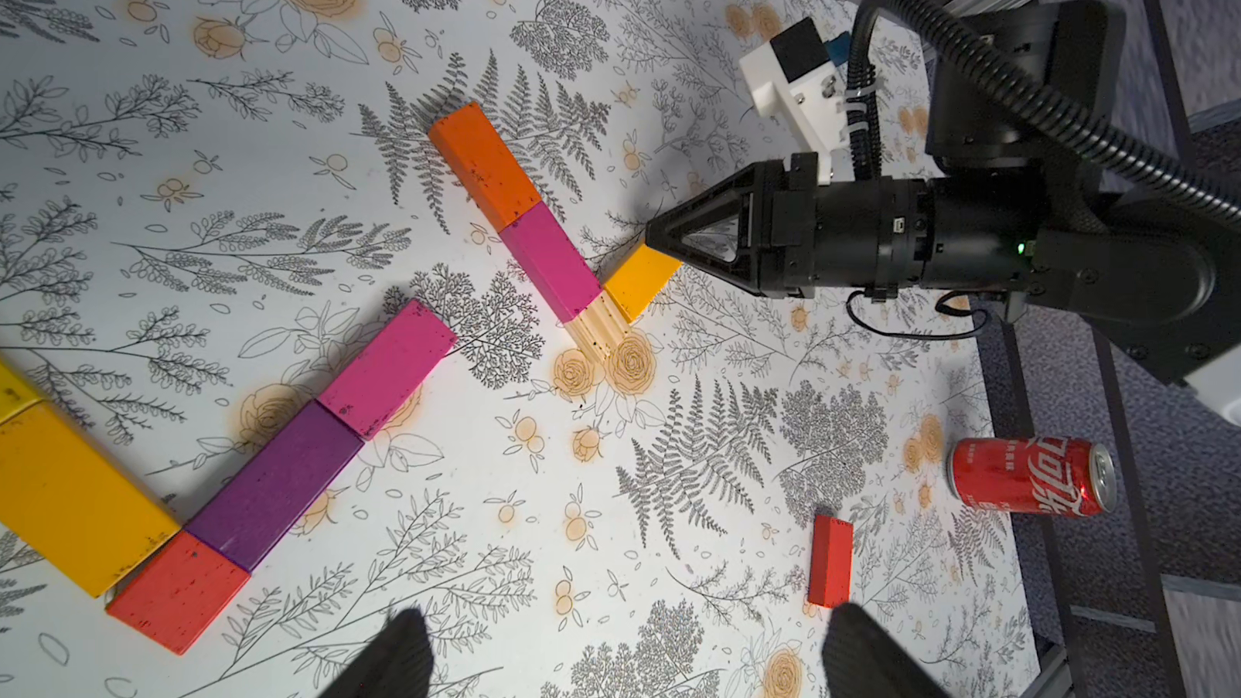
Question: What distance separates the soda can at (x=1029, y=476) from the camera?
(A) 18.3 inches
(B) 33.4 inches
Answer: A

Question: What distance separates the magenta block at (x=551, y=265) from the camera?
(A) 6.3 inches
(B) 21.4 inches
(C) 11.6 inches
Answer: C

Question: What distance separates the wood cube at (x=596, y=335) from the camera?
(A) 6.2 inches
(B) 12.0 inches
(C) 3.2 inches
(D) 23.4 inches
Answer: B

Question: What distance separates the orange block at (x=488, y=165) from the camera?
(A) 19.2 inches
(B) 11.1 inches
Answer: B

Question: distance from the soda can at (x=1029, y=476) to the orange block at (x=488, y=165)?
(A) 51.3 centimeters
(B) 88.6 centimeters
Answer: A

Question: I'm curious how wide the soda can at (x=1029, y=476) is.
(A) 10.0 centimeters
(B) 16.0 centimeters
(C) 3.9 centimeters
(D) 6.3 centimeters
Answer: D

